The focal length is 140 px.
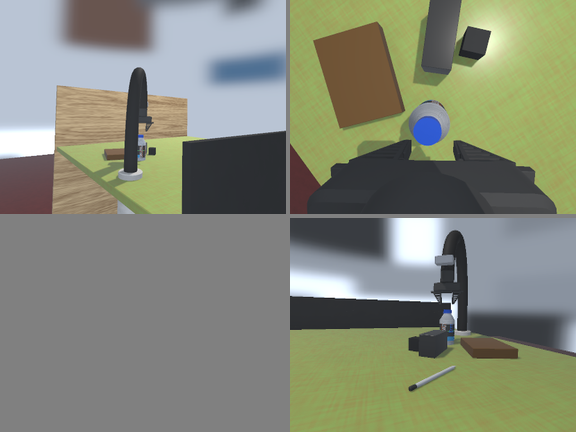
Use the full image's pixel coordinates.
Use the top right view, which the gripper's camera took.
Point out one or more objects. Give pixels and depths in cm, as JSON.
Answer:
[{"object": "bottle", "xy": [428, 124], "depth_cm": 14.9}, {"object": "block", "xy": [441, 30], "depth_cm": 20.1}, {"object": "cube", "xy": [474, 43], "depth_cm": 22.2}, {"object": "box", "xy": [359, 75], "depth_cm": 24.2}]

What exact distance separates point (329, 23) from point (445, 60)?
24.0 centimetres

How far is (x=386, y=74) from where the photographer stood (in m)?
0.241

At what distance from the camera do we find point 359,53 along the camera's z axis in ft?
0.782

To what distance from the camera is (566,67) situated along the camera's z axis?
25.9 cm

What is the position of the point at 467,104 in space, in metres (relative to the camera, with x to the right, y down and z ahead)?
(0.067, -0.006, 0.270)

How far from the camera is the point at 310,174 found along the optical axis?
1.206m

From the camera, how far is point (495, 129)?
275mm

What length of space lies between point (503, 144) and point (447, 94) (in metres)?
0.145

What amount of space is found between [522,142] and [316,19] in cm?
46.0

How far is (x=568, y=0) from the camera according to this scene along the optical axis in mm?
247

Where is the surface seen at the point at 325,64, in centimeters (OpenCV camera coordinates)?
(-18.8, -7.5, 24.2)

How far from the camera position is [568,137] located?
27.3cm

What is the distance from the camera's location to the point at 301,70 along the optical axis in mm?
270
